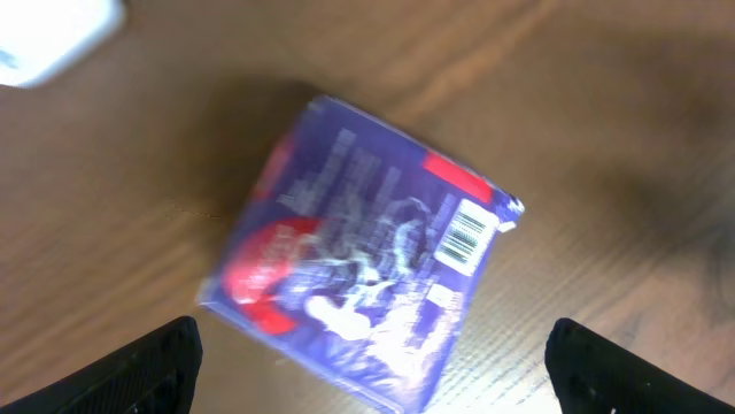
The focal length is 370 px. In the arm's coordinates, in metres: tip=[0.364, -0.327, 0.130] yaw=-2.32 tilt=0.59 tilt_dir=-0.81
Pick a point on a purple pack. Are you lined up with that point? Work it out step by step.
Purple pack: at (346, 280)
Where the gripper would land: (361, 304)
Error right in the picture ≈ -0.007 m
Error up in the picture ≈ 0.010 m
Picture right, in the arm's axes = (cos(yaw), sin(yaw)) = (cos(-2.32), sin(-2.32)) = (-0.681, -0.732)
Picture up, in the arm's axes = (-sin(yaw), cos(yaw)) = (0.732, -0.681)
Move = error right · picture right + error up · picture up = -0.007 · (-0.681, -0.732) + 0.010 · (0.732, -0.681) = (0.012, -0.002) m
Goal = tip + move = (0.364, -0.327) + (0.012, -0.002) = (0.376, -0.329) m
Length of the move = √(0.012² + (-0.002)²) = 0.012 m
Lined up (within 0.02 m)? 0.012 < 0.02, so yes
